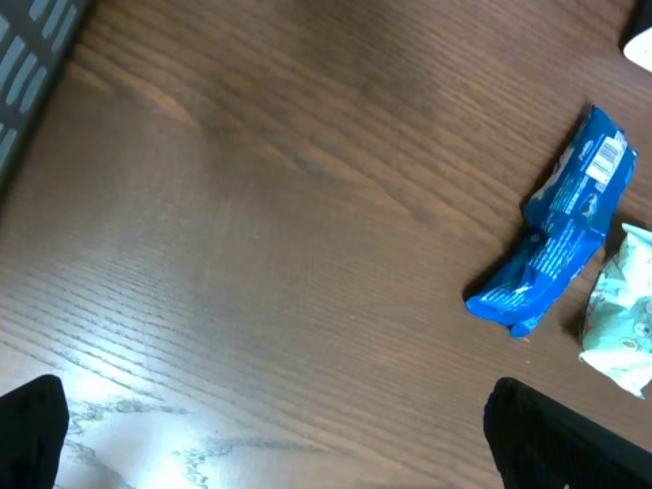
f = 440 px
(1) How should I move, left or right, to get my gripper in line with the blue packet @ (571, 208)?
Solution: From what I can see, right.
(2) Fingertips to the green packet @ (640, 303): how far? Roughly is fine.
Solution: My estimate: 36 cm.
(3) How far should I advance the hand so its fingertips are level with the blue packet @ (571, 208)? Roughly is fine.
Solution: 21 cm from the fingertips.
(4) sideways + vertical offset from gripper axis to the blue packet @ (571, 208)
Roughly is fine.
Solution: Move 20 cm right and 4 cm down.
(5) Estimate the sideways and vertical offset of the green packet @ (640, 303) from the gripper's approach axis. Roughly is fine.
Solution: You'd move 27 cm right and 11 cm down.
